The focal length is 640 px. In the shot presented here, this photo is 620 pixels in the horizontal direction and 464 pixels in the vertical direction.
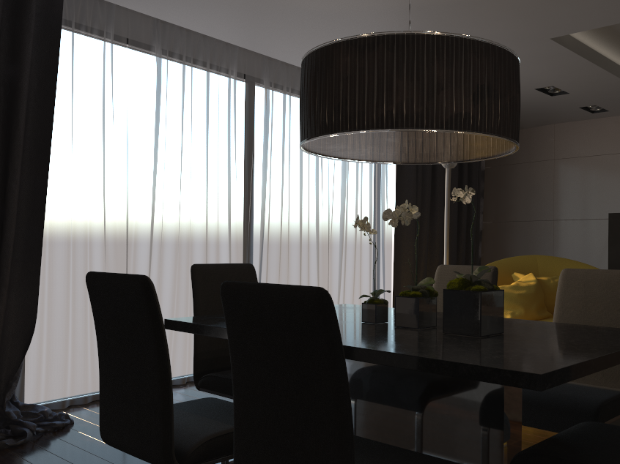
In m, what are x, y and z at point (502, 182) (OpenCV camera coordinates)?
(2.37, -0.61, 7.76)

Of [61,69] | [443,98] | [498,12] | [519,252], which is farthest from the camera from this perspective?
[519,252]

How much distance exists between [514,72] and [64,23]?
317 cm

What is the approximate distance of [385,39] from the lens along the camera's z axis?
2.01m

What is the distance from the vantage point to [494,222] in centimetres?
785

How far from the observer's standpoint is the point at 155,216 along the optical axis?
481 cm

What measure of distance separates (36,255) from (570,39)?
3850 millimetres

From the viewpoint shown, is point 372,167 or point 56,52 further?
point 372,167

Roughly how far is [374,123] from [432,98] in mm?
194

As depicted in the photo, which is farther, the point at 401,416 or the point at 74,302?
the point at 74,302

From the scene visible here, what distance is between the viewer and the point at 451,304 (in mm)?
2124

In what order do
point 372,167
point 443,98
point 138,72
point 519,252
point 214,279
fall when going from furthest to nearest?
point 519,252
point 372,167
point 138,72
point 214,279
point 443,98

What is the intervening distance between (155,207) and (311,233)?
1.72 metres

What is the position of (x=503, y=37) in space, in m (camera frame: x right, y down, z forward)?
(1.33, -1.33, 4.32)

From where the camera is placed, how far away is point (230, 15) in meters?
4.13

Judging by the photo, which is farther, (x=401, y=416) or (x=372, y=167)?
(x=372, y=167)

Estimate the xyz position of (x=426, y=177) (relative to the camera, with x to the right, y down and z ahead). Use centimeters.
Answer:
(128, -60, 697)

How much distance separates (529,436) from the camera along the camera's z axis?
3.49 metres

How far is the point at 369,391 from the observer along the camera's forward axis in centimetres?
241

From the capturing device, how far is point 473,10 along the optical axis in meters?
3.86

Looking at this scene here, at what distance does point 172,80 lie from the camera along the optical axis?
16.2ft

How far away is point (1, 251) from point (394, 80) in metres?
2.74

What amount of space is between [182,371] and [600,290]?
3228mm
